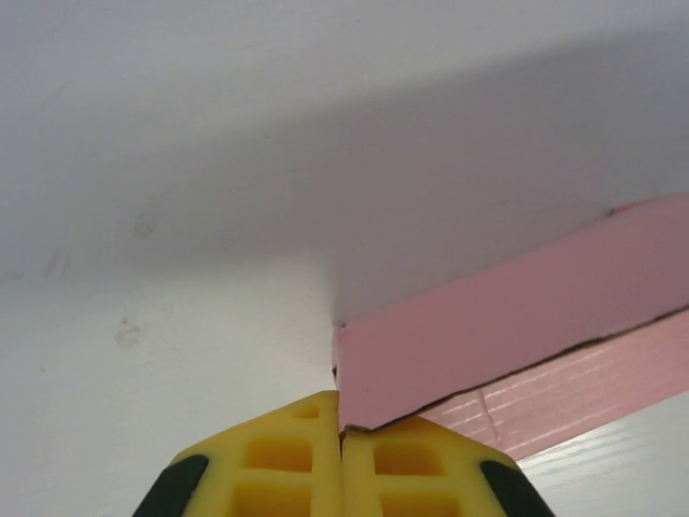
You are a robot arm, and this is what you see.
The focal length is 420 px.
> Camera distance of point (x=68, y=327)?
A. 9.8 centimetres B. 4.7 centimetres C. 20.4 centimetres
C.
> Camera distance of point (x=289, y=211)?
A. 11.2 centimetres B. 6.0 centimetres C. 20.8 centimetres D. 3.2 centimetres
C.
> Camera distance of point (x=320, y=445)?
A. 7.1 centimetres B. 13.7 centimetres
A.
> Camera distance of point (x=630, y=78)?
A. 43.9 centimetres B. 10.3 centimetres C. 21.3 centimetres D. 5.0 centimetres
C.
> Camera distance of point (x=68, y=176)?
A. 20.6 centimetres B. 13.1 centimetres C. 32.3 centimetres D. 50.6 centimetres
A.
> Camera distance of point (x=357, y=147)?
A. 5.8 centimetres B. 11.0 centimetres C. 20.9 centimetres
C.
